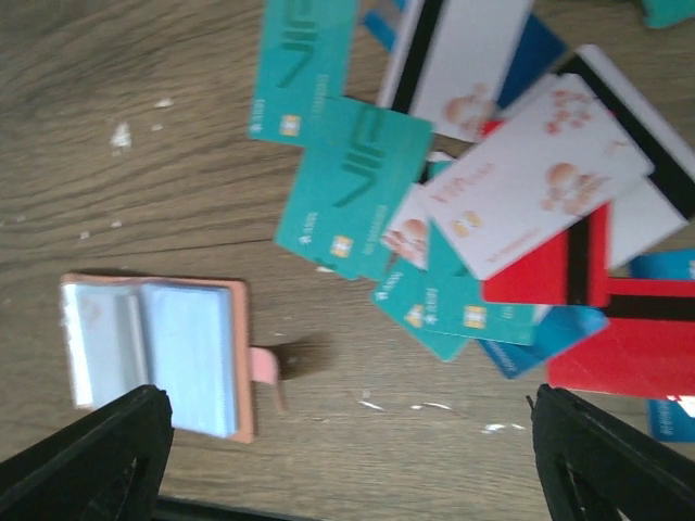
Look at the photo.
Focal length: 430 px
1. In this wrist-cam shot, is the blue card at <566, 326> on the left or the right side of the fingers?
My answer: right.
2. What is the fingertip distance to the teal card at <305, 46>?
roughly 0.201 m
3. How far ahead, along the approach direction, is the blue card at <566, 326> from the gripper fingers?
0.095 m forward.
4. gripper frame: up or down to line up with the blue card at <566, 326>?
The gripper should go down.
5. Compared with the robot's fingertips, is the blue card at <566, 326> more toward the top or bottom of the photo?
The blue card at <566, 326> is nearer the top of the photo than the robot's fingertips.
